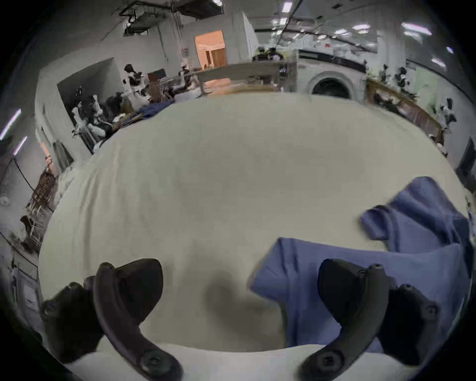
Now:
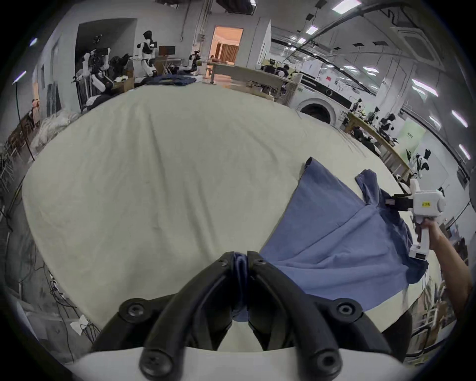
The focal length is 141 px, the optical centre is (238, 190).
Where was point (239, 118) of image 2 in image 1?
[201, 156]
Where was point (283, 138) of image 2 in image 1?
[294, 177]
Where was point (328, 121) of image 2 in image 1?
[348, 96]
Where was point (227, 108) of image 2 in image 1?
[190, 137]
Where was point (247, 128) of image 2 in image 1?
[208, 185]
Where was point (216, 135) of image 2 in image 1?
[144, 233]
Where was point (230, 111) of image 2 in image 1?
[191, 144]
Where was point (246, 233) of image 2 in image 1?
out of view
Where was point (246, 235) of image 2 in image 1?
out of view
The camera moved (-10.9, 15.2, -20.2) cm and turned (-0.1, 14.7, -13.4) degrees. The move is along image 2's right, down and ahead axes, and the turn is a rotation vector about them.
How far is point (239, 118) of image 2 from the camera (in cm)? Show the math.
In image 1: (201, 156)
Lens distortion: too large to triangulate
Estimated depth ≈ 41.5 cm
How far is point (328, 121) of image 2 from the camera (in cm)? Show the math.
In image 1: (348, 96)
Lens distortion: too large to triangulate
Estimated depth ≈ 114.2 cm
